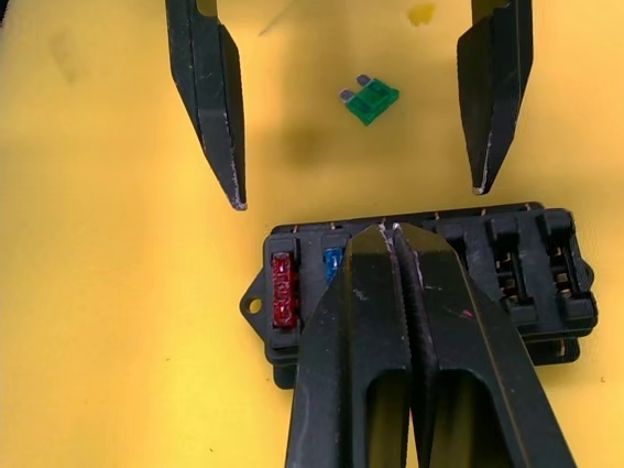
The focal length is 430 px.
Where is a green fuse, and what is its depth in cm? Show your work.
Location: (371, 100)
Opposite edges: (351, 113), (383, 81)
Size in the image = √((383 - 351)² + (113 - 81)²) = 45 px
Real size ≈ 1.8 cm
Distance = focal length · real size / size in the image = 430 · 1.8 / 45 = 17.2 cm
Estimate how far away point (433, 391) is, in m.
0.061
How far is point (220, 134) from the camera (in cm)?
11.8
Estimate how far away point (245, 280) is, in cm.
14.6
